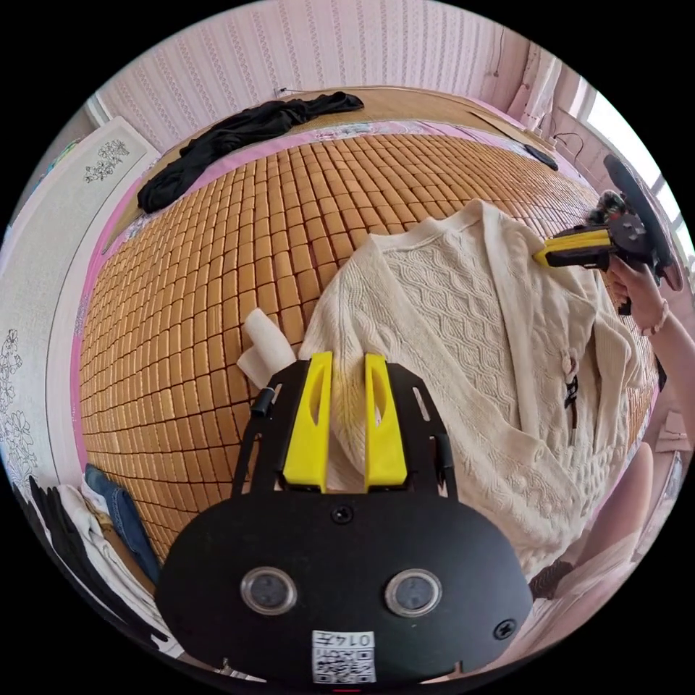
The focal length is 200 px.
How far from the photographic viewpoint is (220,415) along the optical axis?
0.196m

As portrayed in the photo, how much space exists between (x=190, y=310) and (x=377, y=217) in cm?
28.9

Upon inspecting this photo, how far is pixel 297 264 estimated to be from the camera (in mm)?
229

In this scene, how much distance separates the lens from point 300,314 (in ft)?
0.700

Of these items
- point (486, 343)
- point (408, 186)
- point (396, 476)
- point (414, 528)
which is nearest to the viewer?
point (414, 528)

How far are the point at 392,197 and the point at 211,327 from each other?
31.5cm

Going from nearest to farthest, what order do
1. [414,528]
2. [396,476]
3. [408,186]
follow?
[414,528]
[396,476]
[408,186]

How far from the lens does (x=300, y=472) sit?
0.062 m

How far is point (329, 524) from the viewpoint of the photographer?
0.043 m

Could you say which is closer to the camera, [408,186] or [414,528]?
[414,528]

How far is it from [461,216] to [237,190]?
0.403 m

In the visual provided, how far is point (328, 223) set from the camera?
9.49 inches

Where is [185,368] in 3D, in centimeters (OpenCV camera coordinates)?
(-21.0, 1.8, 21.1)

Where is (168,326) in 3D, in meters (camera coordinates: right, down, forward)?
(-0.266, -0.041, 0.226)

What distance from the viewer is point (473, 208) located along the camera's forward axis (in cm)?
21.4

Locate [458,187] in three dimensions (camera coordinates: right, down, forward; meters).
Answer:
(0.196, -0.299, 0.261)

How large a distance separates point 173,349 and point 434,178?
0.504 m

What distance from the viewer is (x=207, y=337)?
8.55 inches

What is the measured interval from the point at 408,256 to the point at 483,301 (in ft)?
0.332

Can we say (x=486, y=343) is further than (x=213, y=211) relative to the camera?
No

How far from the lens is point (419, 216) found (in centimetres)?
24.0

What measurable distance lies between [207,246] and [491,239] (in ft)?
1.385
